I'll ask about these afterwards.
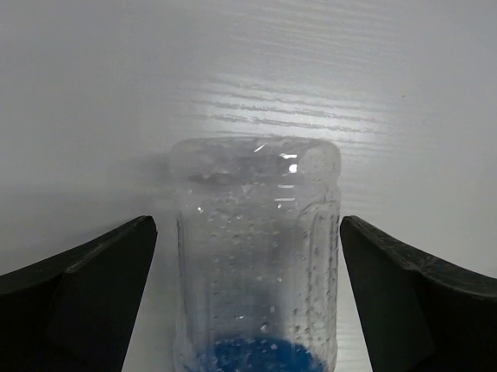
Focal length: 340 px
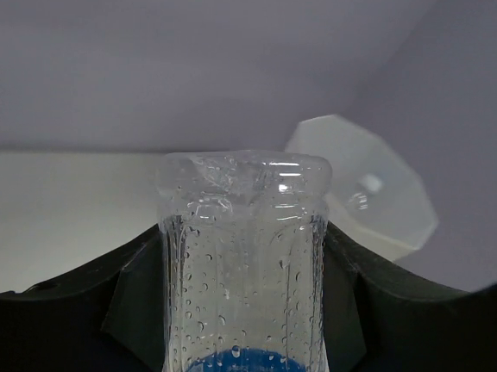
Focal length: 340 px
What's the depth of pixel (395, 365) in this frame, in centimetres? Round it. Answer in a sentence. In this image, the depth of pixel (395, 365) is roughly 6cm.
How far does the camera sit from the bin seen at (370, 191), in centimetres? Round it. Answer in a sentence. The z-distance from the camera to the bin seen at (370, 191) is 51cm.
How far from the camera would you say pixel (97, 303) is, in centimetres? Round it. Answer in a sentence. The distance between the camera and pixel (97, 303) comes out to 7cm.
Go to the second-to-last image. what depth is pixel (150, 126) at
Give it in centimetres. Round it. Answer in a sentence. Along the camera's viewing axis, pixel (150, 126) is 15cm out.
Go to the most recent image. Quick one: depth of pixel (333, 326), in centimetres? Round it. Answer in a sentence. The photo places pixel (333, 326) at a depth of 10cm.
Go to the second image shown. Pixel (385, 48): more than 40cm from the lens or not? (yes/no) yes
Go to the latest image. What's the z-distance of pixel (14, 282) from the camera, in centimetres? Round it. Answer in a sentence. The camera sees pixel (14, 282) at a depth of 43cm.
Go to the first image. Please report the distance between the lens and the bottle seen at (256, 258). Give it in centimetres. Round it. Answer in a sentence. Looking through the camera, the bottle seen at (256, 258) is about 14cm away.
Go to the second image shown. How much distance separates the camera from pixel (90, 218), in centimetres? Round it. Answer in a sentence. The distance from the camera to pixel (90, 218) is 53cm.
